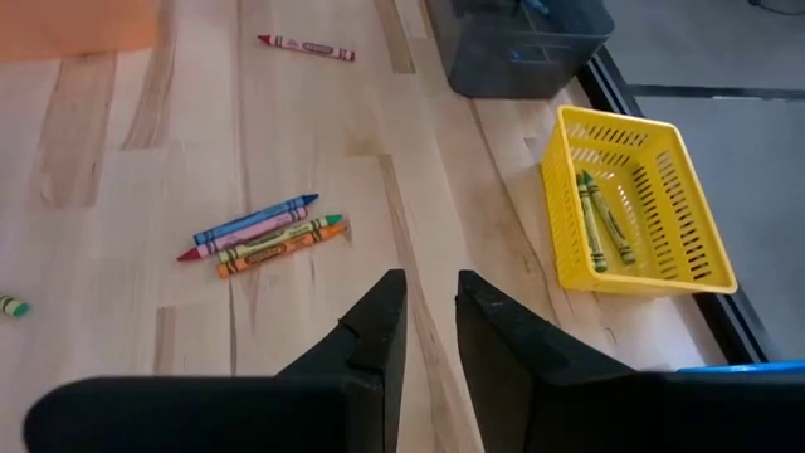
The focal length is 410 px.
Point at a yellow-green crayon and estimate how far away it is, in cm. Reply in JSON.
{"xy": [616, 233], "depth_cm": 34.1}
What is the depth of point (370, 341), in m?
0.068
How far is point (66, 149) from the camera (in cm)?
29.8
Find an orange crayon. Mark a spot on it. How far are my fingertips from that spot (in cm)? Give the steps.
Where the fingertips would meet: at (439, 293), depth ≈ 10.9 cm
Orange crayon: at (303, 240), depth ≈ 29.2 cm
Ahead = object depth − fingertip depth = 29.2 − 10.9 = 18.3 cm
Right of the fingertips ≈ -7.9 cm
Down from the fingertips ≈ -0.6 cm
Straight-line distance = √(ahead² + right² + down²) = √(18.3² + (-7.9)² + (-0.6)²) = 19.9 cm
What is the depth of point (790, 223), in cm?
159.4
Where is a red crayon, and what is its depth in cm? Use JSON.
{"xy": [278, 42], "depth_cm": 38.7}
